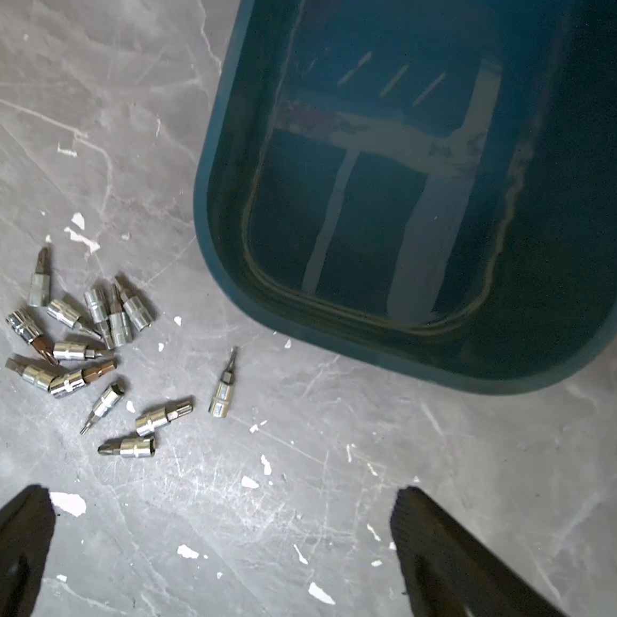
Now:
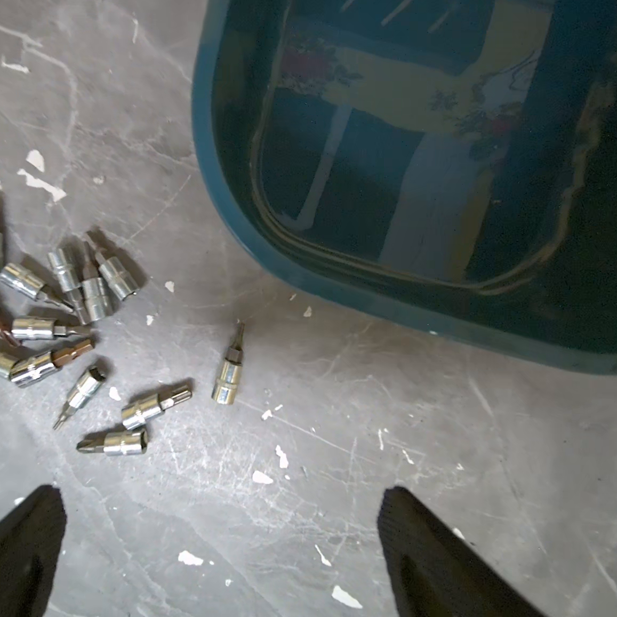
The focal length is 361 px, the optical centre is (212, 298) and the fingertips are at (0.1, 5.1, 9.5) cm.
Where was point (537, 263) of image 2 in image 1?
[467, 313]
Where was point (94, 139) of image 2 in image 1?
[124, 206]
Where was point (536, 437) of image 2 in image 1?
[480, 455]
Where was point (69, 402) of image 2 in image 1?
[94, 412]
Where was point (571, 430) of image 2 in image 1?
[510, 450]
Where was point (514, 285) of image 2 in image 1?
[449, 329]
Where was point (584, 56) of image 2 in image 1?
[516, 119]
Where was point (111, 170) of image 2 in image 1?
[136, 230]
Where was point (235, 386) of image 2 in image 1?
[227, 402]
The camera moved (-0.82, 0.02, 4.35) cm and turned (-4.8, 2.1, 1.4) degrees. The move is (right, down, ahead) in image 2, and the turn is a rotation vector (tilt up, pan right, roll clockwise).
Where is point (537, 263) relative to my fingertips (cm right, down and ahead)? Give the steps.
In image 1: (467, 313)
Lens distortion: small
Without the rotation = (467, 313) rotated by (4.8, -2.1, -1.4) degrees = (448, 277)
Disparity in x = 448 - 537 = -89 px
Pixels from centre = 448 - 212 = 236 px
Depth = (focal length · move right - pixels from centre · move ahead) / disparity = (361 · (-0.82) - 236 · 4.35) / (-89) = (-296.02 - 1026.6) / (-89) = -1322.62 / (-89) = 14.9 cm
Right of the camera = (x - centre x) · depth / focal length = (537 - 212) · 14.9 / 361 = 13.4 cm
Down from the camera = (y - centre y) · depth / focal length = (263 - 298) · 14.9 / 361 = -1.4 cm
From the fingertips = (right, down, depth) - fingertips = (13.4, -1.4, 14.9) - (0.1, 5.1, 9.5) = (13.3, -6.5, 5.4) cm
Between the fingers? no
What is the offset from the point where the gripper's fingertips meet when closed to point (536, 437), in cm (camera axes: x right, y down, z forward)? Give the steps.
In image 1: (480, 455)
Lens distortion: small
Without the rotation = (480, 455) rotated by (4.8, -2.1, -1.4) degrees = (455, 411)
Disparity in x = 455 - 536 = -81 px
Pixels from centre = 455 - 212 = 243 px
Depth = (focal length · move right - pixels from centre · move ahead) / disparity = (361 · (-0.82) - 243 · 4.35) / (-81) = (-296.02 - 1057.05) / (-81) = -1353.07 / (-81) = 16.7 cm
Right of the camera ≈ 15.0 cm
Down from the camera ≈ 6.0 cm
From the fingertips = (right, down, depth) - fingertips = (15.0, 6.0, 16.7) - (0.1, 5.1, 9.5) = (14.9, 0.9, 7.2) cm
Between the fingers? no
